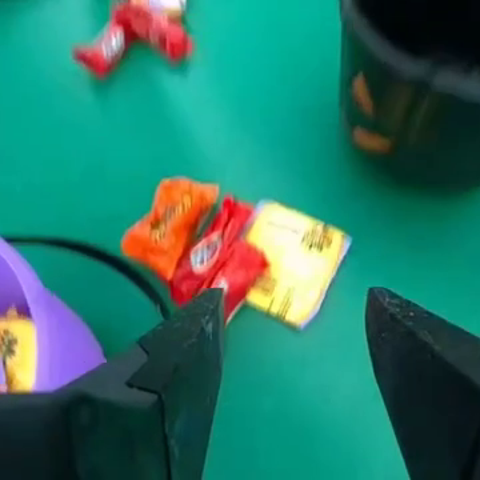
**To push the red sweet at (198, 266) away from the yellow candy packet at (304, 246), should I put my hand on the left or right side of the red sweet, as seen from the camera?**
right

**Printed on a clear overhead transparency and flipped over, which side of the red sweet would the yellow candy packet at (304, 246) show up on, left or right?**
left

